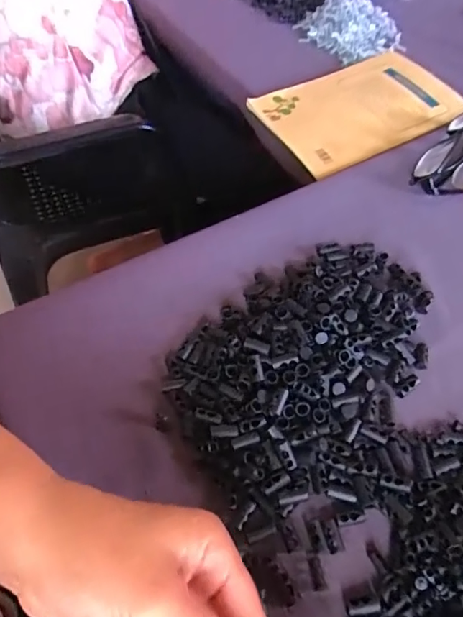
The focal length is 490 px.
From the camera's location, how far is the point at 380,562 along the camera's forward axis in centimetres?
28.6

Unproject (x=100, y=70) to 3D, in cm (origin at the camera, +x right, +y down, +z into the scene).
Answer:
(-17.5, -31.7, 65.7)

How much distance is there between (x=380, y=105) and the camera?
1.817 ft

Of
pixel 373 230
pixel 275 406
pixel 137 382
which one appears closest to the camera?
pixel 275 406

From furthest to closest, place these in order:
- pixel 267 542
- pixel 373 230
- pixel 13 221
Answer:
pixel 13 221
pixel 373 230
pixel 267 542

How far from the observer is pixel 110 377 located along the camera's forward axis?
357mm

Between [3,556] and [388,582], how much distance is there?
20.4 cm

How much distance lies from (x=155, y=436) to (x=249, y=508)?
0.079 meters

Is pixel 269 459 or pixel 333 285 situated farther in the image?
pixel 333 285

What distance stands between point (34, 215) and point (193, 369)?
50.9cm

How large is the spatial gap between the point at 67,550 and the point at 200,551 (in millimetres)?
57

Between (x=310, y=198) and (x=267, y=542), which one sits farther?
(x=310, y=198)

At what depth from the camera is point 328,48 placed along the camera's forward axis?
64.9cm

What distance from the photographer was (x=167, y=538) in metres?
0.209

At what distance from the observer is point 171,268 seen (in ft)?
1.327

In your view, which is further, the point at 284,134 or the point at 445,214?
the point at 284,134

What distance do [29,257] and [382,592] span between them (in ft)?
2.356

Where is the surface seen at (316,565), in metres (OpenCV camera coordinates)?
(0.050, 0.150, 0.288)

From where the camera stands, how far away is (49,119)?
0.654 metres

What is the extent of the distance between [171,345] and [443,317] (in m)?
0.214

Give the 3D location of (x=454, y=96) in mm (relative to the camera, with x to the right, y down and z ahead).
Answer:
(252, -240, 570)

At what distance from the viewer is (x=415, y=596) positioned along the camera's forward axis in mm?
275

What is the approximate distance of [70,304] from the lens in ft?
1.265
